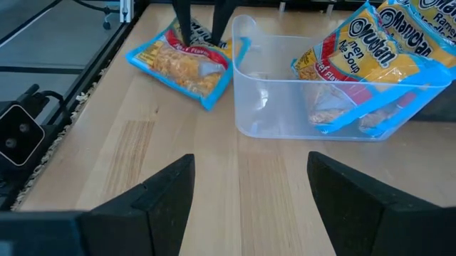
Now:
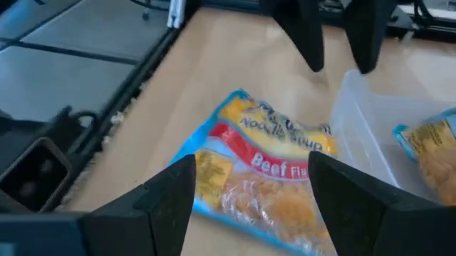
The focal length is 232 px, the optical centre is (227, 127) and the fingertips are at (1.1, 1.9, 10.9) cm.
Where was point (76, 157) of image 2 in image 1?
[49, 127]
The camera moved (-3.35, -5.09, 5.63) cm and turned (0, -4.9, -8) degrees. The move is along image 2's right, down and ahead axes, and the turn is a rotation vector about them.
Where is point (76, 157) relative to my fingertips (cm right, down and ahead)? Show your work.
In image 1: (49, 127)
Lens distortion: small
With the camera's turn undone = (49, 127) rotated by (0, 4.9, 8) degrees = (80, 105)
Disparity in y = 105 − 157 = -52 px
Pixels from centre = 105 − 127 = -22 px
Depth = (focal length × move down − pixels from centre × move ahead) / disparity = (232 × (-5.09) − (-22) × 5.63) / (-52) = (-1180.88 − (-123.86)) / (-52) = -1057.02 / (-52) = 20.3 cm
Right of the camera ≈ -13.4 cm
Down from the camera ≈ 2.7 cm
Offset = (right, down, depth) − fingertips = (-13.4, 2.7, 20.3) − (1.1, 1.9, 10.9) = (-14.5, 0.8, 9.4) cm
If I closed now, would that point be between the fingertips? no
